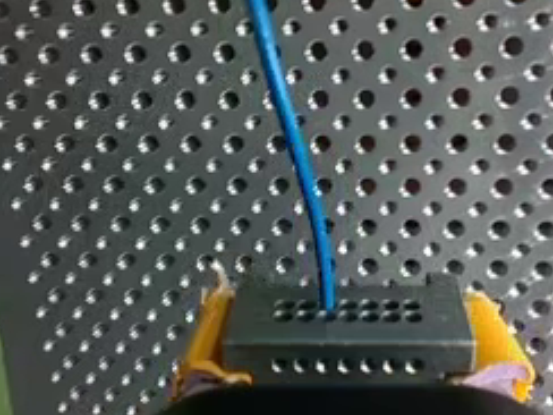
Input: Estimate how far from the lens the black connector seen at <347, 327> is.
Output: 11.3 cm.
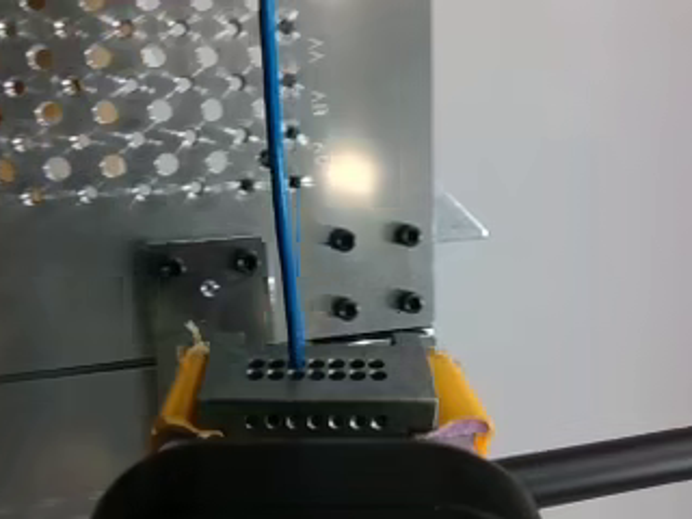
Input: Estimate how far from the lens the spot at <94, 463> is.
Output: 26.1 cm.
